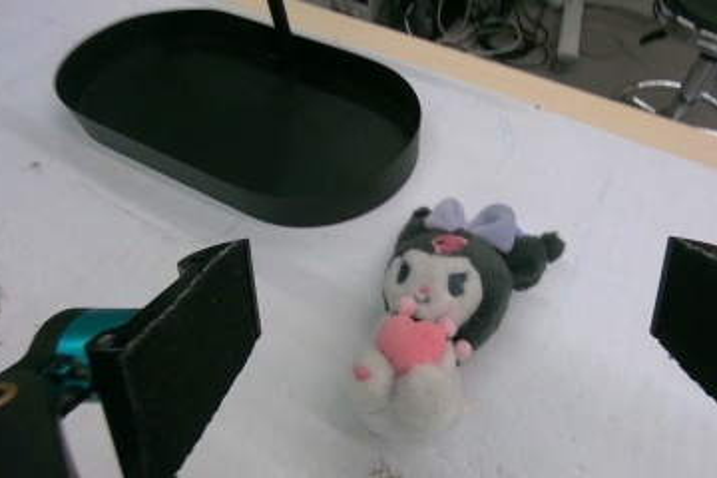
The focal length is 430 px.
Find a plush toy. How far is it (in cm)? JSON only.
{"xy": [463, 263], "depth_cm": 19.8}
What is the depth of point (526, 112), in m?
0.348
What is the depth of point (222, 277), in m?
0.081
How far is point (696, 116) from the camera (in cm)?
125.8
